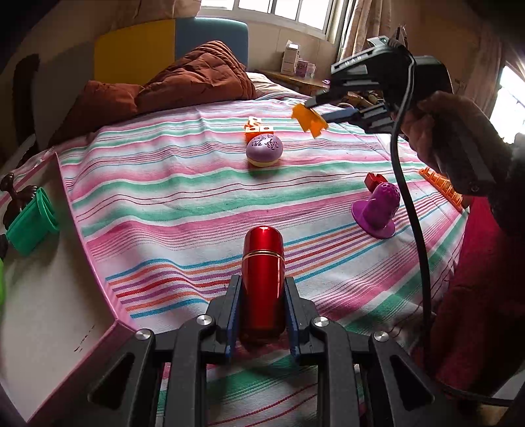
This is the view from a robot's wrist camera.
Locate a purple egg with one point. x=264, y=152
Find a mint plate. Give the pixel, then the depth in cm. I can't see the mint plate here.
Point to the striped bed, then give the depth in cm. x=184, y=184, 18.5 cm
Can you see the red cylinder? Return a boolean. true
